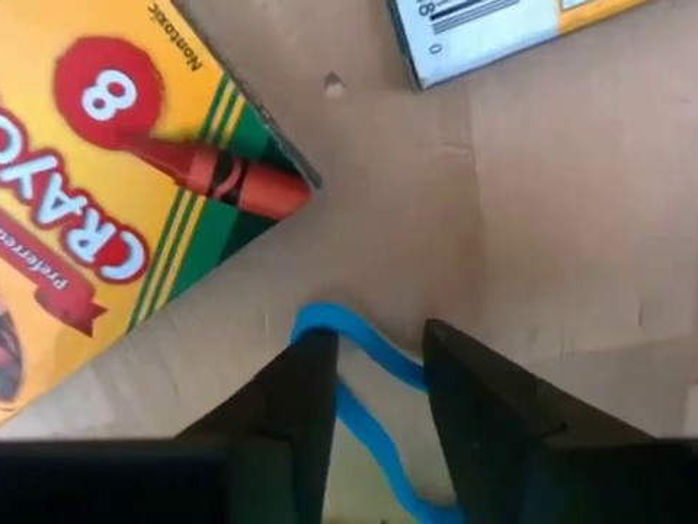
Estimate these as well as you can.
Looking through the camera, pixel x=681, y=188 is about 3.8 in away.
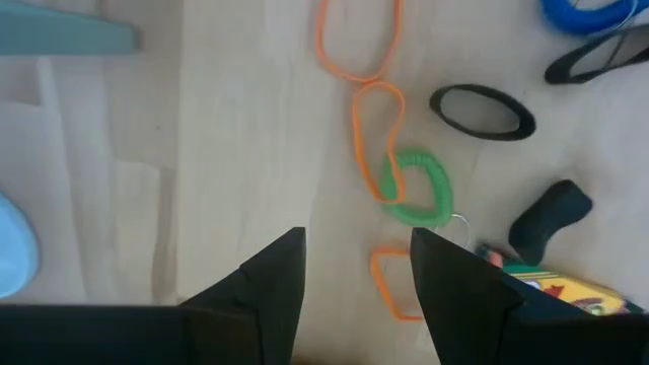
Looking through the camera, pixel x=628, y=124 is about 7.3 in away.
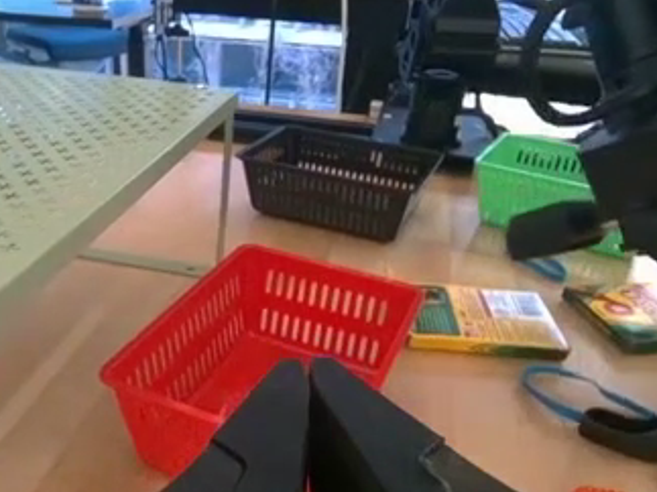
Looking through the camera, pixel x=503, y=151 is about 26.1 in away.
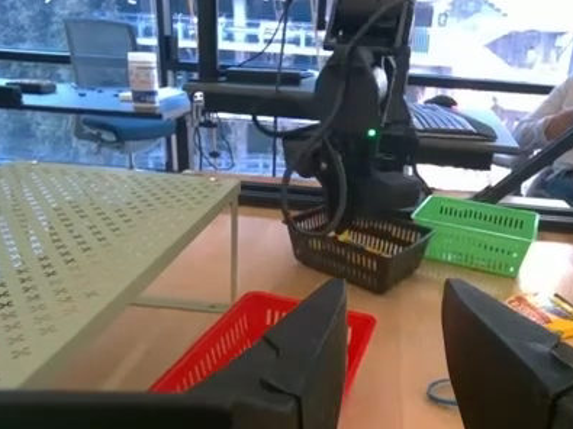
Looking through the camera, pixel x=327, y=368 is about 2.9 in away.
